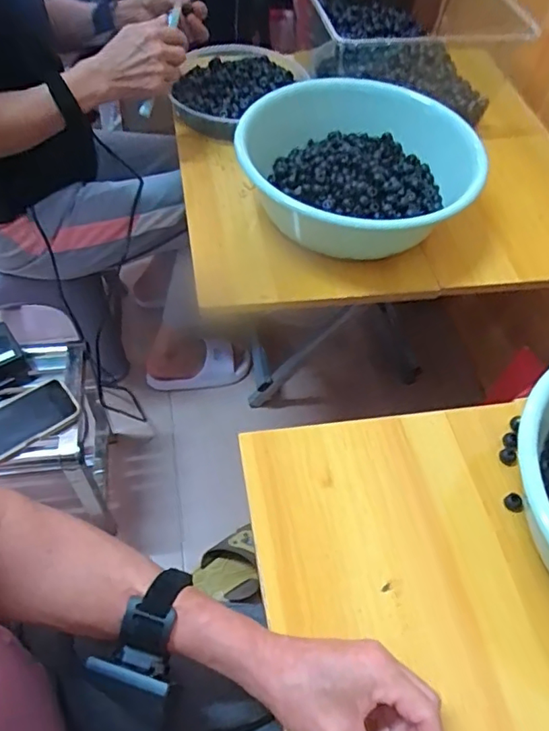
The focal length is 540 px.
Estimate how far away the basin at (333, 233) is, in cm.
69.8
